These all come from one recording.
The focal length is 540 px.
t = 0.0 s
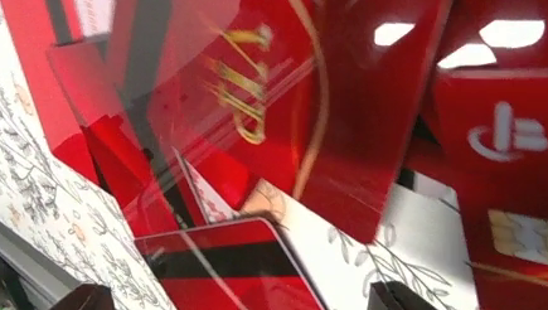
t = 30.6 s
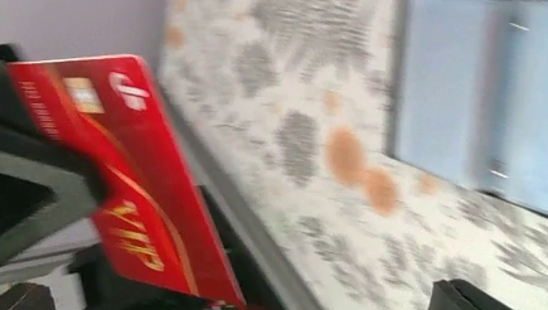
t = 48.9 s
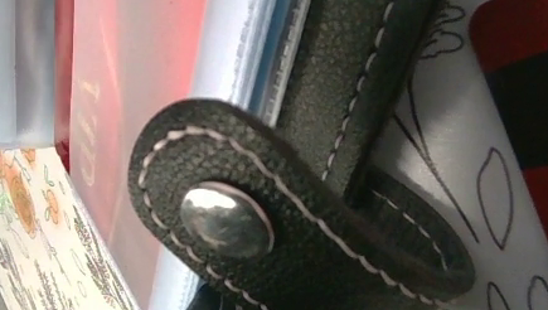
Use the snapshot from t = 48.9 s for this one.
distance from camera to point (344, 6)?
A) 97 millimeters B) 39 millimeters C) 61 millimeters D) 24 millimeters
C

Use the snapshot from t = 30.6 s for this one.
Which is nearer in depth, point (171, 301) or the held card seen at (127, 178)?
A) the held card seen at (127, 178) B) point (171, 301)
A

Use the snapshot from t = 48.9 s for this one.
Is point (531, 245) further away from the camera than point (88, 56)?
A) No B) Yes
A

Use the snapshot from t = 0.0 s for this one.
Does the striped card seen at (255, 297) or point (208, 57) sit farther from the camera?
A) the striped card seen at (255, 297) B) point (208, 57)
A

